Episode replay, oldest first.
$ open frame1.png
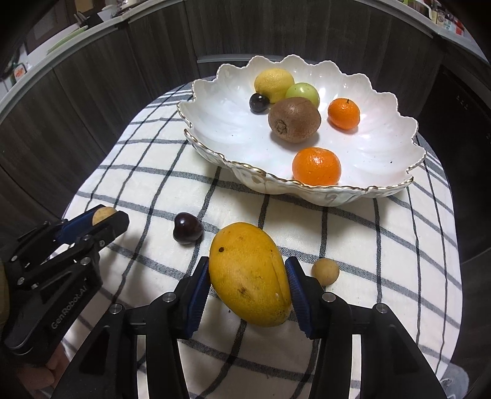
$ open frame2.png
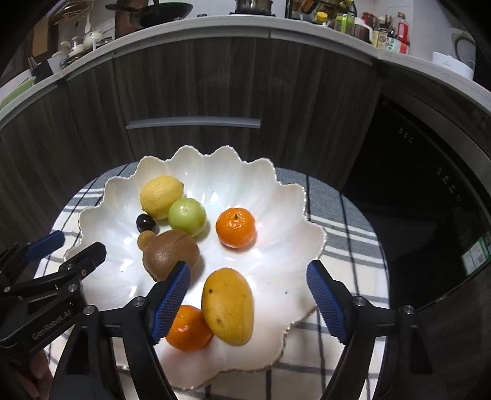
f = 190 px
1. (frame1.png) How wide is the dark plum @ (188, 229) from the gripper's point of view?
about 26 mm
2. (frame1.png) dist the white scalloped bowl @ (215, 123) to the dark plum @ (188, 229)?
about 138 mm
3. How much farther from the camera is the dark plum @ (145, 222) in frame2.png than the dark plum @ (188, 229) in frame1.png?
62 mm
